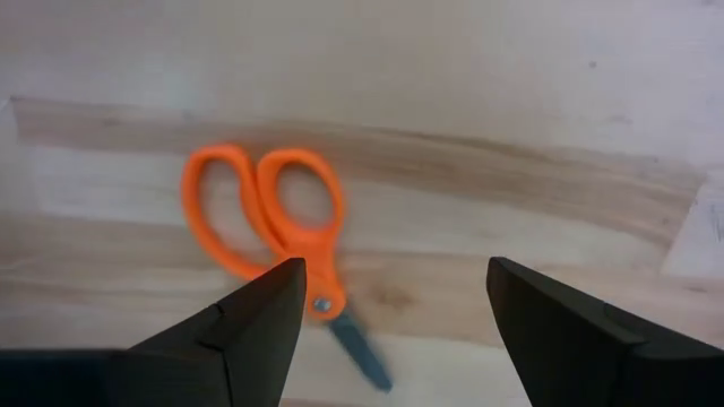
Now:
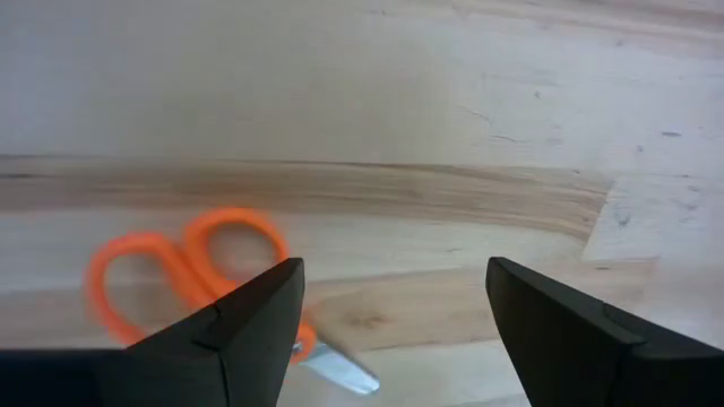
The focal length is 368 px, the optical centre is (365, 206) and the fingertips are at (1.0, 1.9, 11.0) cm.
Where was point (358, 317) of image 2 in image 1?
[385, 294]
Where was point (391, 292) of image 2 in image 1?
[420, 272]
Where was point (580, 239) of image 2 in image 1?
[659, 245]
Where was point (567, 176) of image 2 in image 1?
[639, 165]
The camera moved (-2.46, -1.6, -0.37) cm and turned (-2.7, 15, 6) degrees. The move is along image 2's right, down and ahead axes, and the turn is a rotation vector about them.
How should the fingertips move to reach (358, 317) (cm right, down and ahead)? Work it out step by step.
Match in image 1: (385, 294)
Lens distortion: small
With the camera's turn undone = (385, 294) rotated by (2.7, -15, -6) degrees = (296, 280)
Disparity in x = 296 - 358 = -62 px
Pixels from centre = 296 - 365 = -69 px
Depth = (focal length × move right - pixels from centre × move ahead) / disparity = (368 × (-2.46) - (-69) × (-0.37)) / (-62) = (-905.28 - 25.53) / (-62) = -930.81 / (-62) = 15.0 cm
Right of the camera = (x - centre x) × depth / focal length = (358 - 365) × 15.0 / 368 = -0.3 cm
Down from the camera = (y - centre y) × depth / focal length = (317 - 206) × 15.0 / 368 = 4.5 cm
Offset = (right, down, depth) - fingertips = (-0.3, 4.5, 15.0) - (1.0, 1.9, 11.0) = (-1.3, 2.6, 4.0) cm
Between the fingers? no
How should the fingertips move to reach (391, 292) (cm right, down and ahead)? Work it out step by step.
Match in image 1: (420, 272)
Lens distortion: small
With the camera's turn undone = (420, 272) rotated by (2.7, -15, -6) degrees = (329, 253)
Disparity in x = 329 - 391 = -62 px
Pixels from centre = 329 - 365 = -36 px
Depth = (focal length × move right - pixels from centre × move ahead) / disparity = (368 × (-2.46) - (-36) × (-0.37)) / (-62) = (-905.28 - 13.32) / (-62) = -918.6 / (-62) = 14.8 cm
Right of the camera = (x - centre x) × depth / focal length = (391 - 365) × 14.8 / 368 = 1.0 cm
Down from the camera = (y - centre y) × depth / focal length = (292 - 206) × 14.8 / 368 = 3.5 cm
Offset = (right, down, depth) - fingertips = (1.0, 3.5, 14.8) - (1.0, 1.9, 11.0) = (0.0, 1.6, 3.8) cm
Between the fingers? no
